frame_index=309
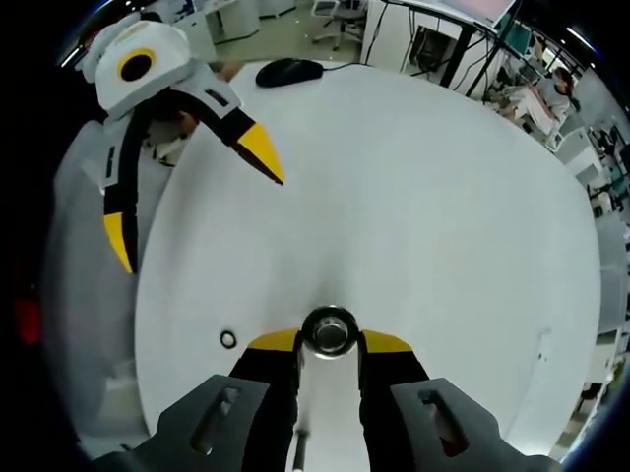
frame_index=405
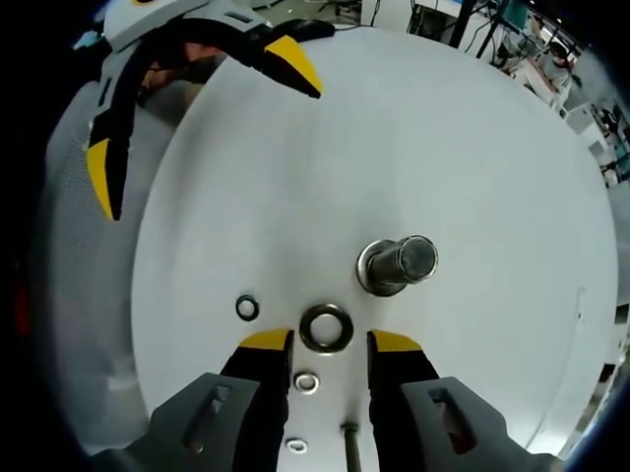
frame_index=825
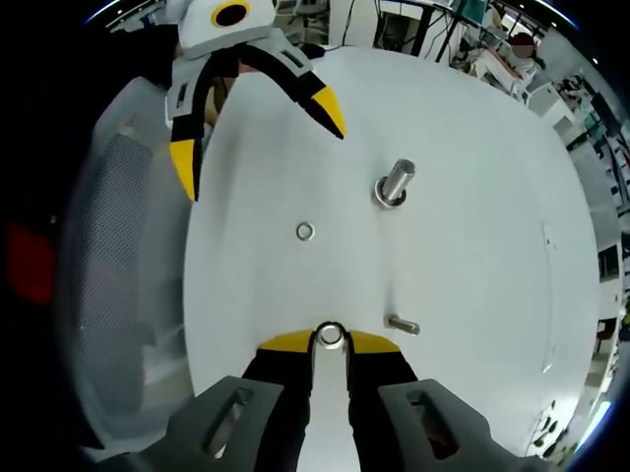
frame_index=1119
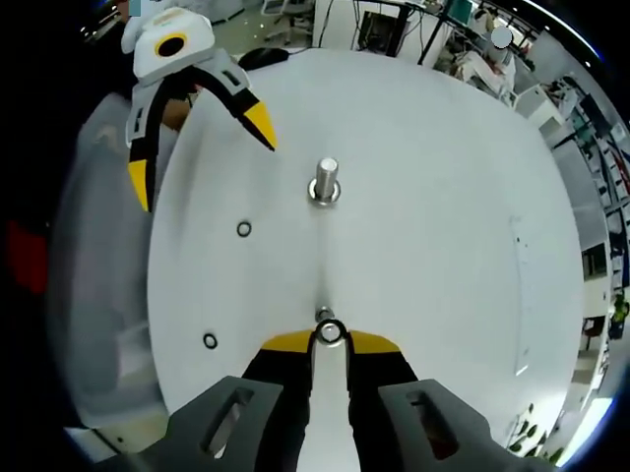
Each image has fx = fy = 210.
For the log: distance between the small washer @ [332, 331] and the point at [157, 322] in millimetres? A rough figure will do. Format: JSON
{"value_mm": 224}
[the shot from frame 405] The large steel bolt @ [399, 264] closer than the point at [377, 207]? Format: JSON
{"value": true}
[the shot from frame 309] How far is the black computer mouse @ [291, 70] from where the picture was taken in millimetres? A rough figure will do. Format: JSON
{"value_mm": 241}
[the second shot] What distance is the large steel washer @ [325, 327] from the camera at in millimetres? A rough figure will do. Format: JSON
{"value_mm": 131}
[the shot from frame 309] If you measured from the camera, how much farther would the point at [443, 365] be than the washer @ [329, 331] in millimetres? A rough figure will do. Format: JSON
{"value_mm": 43}
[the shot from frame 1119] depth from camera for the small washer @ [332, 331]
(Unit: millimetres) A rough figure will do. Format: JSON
{"value_mm": 128}
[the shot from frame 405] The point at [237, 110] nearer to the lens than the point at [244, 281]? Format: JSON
{"value": false}
